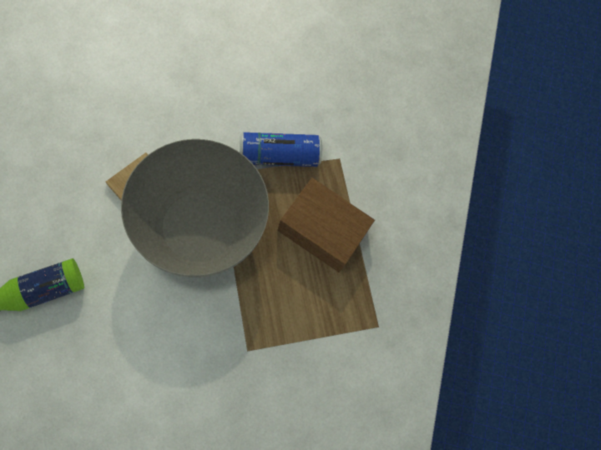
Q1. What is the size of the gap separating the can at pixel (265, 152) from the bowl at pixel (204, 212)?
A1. 3.9 cm

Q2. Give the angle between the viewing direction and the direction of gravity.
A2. 20°

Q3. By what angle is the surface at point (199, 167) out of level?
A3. 61°

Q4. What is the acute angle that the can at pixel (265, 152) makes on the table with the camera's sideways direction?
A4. 1°

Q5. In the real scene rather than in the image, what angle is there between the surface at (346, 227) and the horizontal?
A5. 0°

